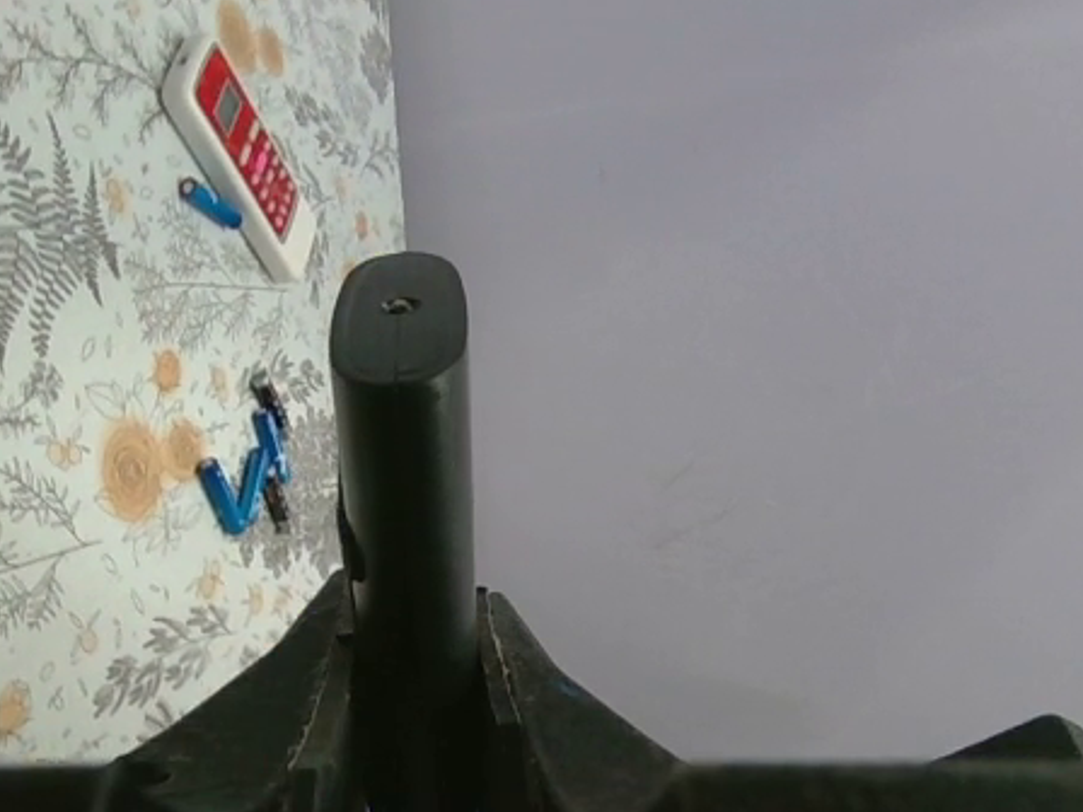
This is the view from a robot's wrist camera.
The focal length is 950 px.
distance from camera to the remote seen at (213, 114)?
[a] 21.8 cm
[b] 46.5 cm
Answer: [b] 46.5 cm
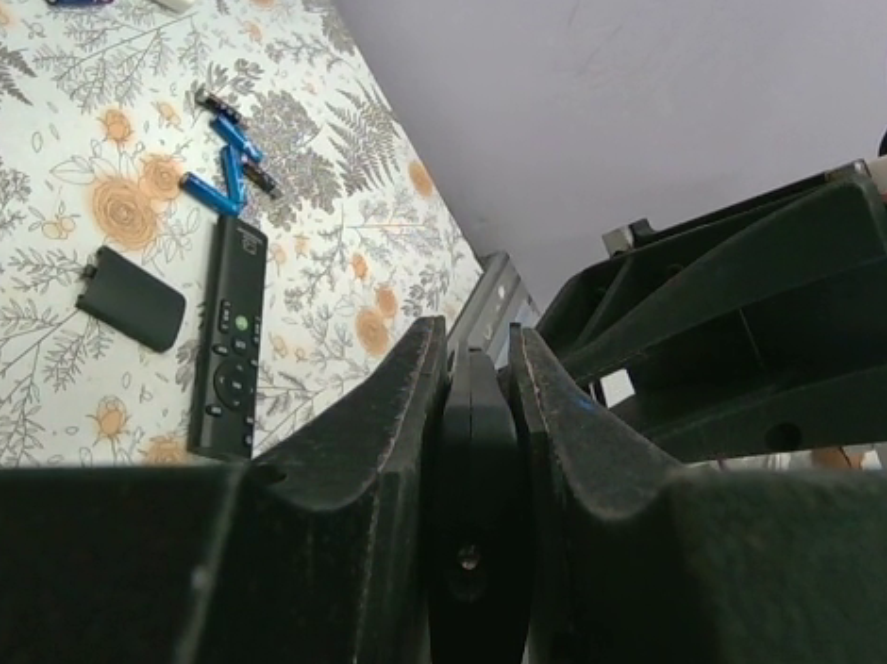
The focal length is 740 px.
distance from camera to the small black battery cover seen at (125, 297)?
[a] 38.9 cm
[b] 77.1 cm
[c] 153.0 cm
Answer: [a] 38.9 cm
